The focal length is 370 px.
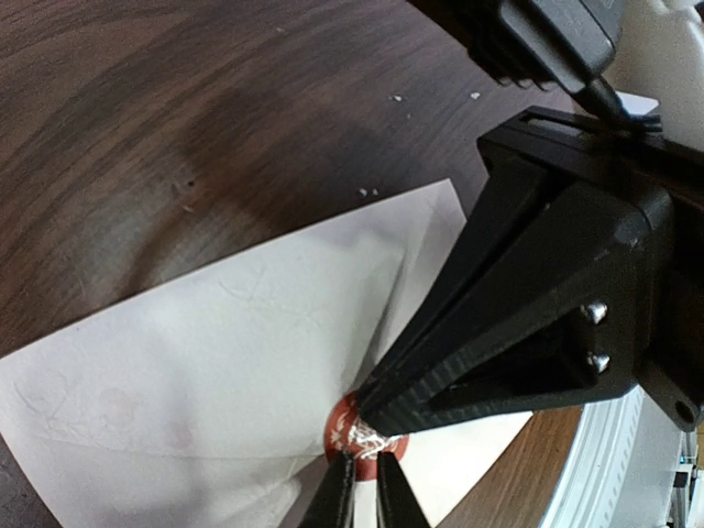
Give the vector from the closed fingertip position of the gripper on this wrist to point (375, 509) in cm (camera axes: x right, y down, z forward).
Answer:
(0.3, 1.9, 0.5)

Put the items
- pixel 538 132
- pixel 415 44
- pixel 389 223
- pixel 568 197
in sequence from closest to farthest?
pixel 568 197 < pixel 538 132 < pixel 389 223 < pixel 415 44

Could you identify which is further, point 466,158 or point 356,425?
point 466,158

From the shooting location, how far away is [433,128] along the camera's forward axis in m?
0.144

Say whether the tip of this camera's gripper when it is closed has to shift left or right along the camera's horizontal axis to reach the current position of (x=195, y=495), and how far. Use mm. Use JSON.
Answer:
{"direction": "left", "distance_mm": 41}

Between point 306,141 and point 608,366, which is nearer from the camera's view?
point 608,366

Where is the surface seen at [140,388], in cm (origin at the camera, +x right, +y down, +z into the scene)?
(-5.0, 2.6, 7.1)

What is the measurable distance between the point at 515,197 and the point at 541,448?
0.139 m

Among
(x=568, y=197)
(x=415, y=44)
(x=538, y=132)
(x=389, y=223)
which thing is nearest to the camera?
(x=568, y=197)

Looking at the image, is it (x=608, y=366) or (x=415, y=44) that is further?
(x=415, y=44)

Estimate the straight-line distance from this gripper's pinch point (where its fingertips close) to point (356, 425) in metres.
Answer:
0.012

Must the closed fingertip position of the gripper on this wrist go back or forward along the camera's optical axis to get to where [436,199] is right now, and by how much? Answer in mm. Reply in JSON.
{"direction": "forward", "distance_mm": 42}

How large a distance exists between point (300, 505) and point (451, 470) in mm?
59

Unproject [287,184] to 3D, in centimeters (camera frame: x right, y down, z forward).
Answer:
(-2.1, -2.6, 10.2)

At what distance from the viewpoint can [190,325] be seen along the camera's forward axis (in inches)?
3.15

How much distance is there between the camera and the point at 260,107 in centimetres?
10.0

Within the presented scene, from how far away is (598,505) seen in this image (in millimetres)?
194

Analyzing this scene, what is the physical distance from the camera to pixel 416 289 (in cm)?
12.1

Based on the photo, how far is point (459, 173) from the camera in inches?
5.84

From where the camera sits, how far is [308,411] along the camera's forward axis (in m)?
0.093

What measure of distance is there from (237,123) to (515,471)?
175mm

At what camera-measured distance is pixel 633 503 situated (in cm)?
24.6

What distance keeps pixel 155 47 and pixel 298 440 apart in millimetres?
118

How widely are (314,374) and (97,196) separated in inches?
2.82

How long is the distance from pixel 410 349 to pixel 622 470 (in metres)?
0.285

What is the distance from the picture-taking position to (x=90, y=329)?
66 mm

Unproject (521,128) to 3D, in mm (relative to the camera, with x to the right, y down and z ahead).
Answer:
(49, -45, 100)
